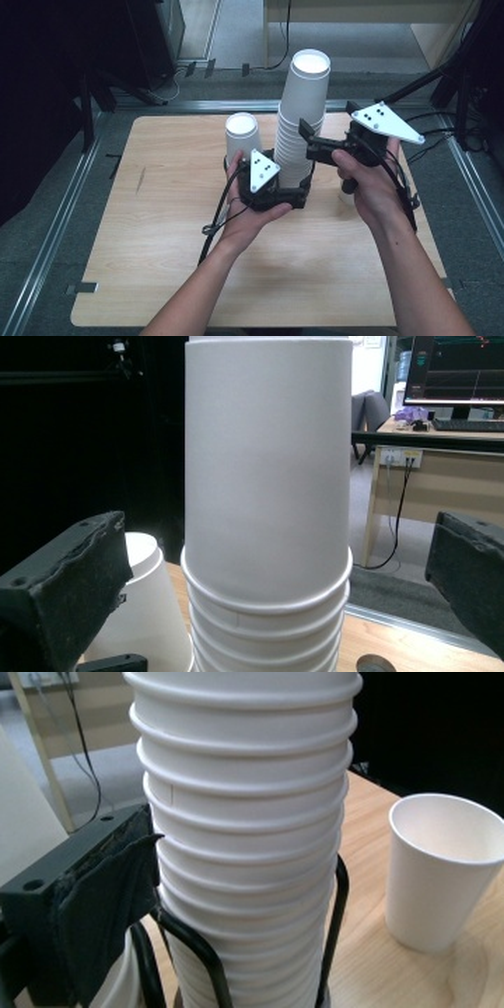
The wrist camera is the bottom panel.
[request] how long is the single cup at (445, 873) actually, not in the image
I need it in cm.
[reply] 12.4 cm
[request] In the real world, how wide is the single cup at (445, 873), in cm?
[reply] 7.2 cm
